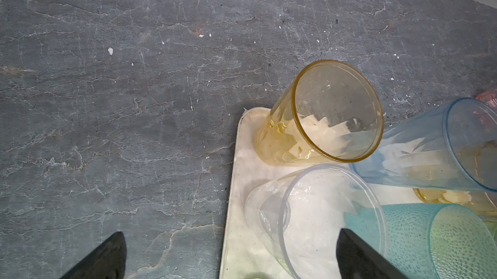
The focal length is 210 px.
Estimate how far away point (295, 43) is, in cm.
36.5
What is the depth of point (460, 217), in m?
0.199
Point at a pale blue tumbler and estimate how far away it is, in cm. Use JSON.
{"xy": [451, 147], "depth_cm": 18.6}
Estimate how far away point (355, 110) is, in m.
0.199
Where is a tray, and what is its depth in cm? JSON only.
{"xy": [246, 262], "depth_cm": 25.7}
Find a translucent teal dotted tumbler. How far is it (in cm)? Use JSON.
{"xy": [442, 247], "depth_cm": 18.7}
